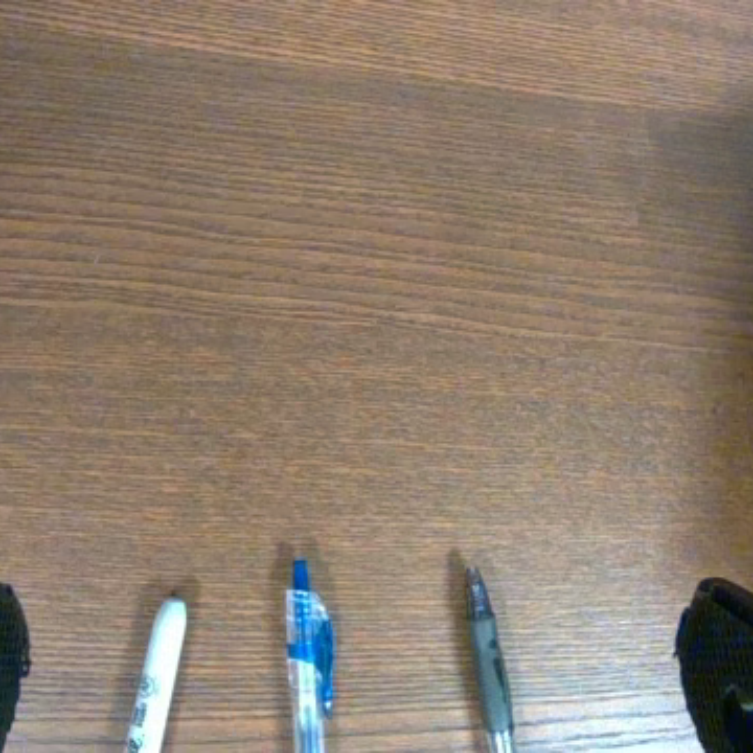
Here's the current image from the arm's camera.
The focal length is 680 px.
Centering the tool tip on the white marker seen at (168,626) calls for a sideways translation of 6.6 centimeters to the left.
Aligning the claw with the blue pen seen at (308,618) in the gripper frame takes 1.9 centimeters to the left and 10.7 centimeters down.
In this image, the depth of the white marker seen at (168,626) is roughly 23.1 centimeters.
